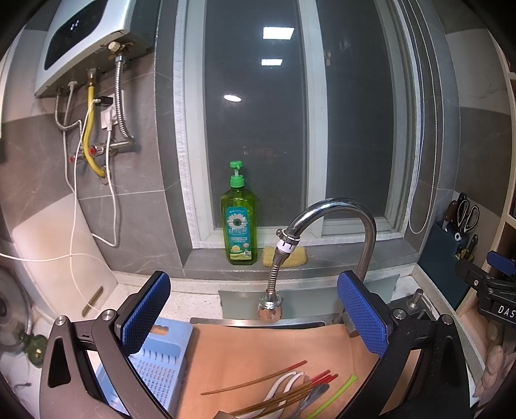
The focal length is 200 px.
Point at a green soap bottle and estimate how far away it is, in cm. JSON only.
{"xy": [239, 201], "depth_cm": 48.3}
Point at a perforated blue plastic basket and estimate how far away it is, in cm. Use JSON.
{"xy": [160, 363], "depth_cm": 32.2}
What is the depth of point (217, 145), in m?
0.539
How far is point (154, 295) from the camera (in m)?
0.089
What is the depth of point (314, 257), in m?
0.583
